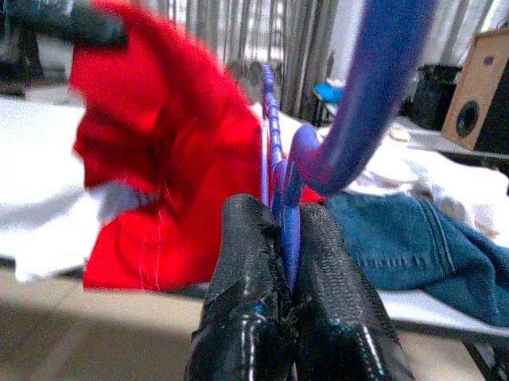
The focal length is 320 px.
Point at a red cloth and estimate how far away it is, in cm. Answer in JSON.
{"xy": [169, 128], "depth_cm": 29.5}
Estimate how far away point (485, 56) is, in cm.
91.0
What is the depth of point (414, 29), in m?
0.04
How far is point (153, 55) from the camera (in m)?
0.27
